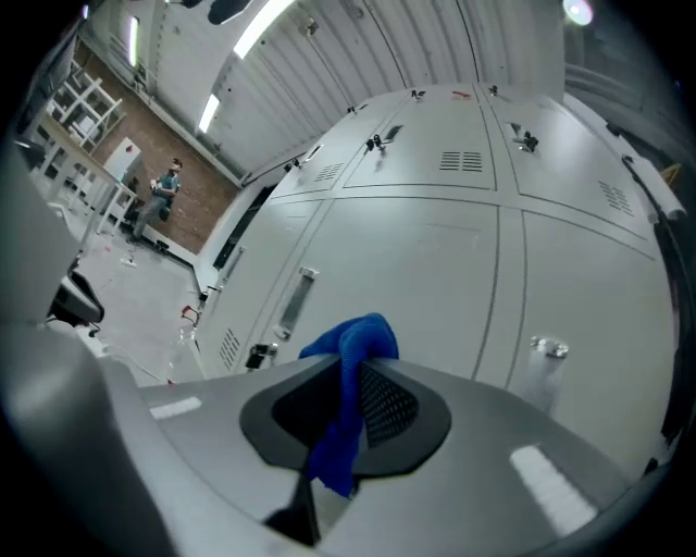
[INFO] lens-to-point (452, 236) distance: 6.5 inches.
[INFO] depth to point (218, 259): 111.4 inches.
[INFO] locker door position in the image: (435, 273)
